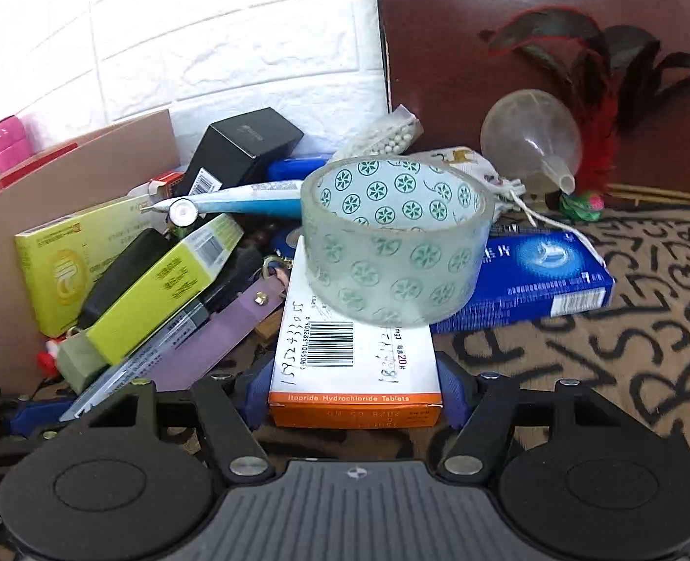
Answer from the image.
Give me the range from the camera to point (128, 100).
~321 millimeters
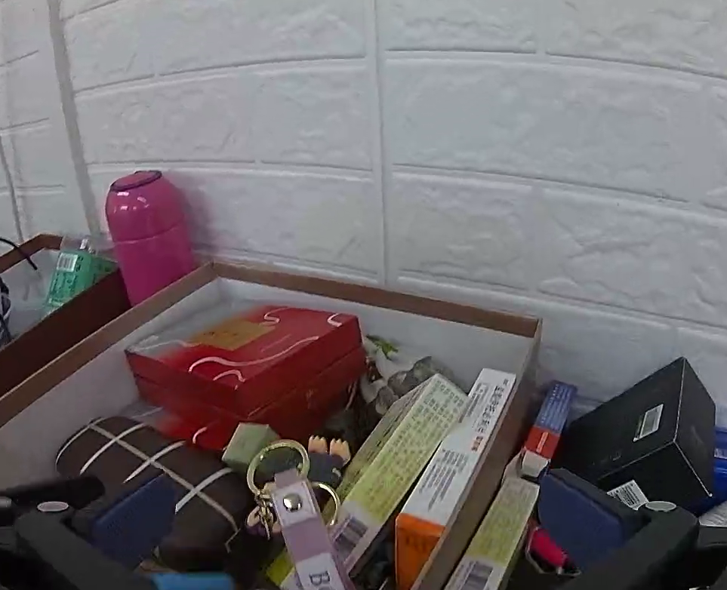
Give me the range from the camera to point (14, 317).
~464 millimeters
